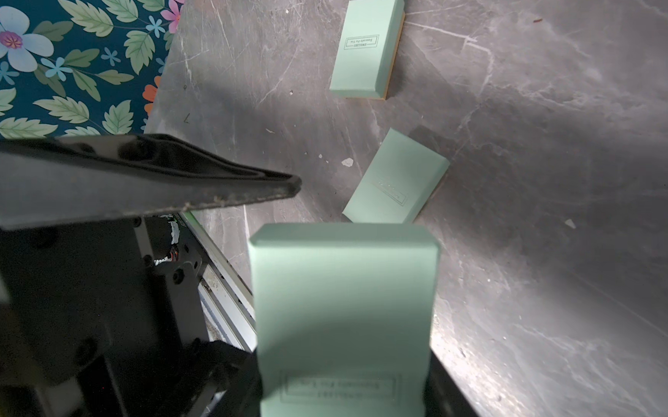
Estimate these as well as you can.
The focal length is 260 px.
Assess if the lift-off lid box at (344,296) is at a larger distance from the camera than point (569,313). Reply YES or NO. NO
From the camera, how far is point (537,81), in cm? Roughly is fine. I'd say 18 centimeters.
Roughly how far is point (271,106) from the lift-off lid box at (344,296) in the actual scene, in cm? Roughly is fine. Estimated: 30 centimeters.
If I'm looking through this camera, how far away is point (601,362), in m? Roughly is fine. About 0.15 meters from the camera.
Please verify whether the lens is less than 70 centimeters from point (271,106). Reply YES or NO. YES
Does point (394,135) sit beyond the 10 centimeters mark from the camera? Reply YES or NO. YES
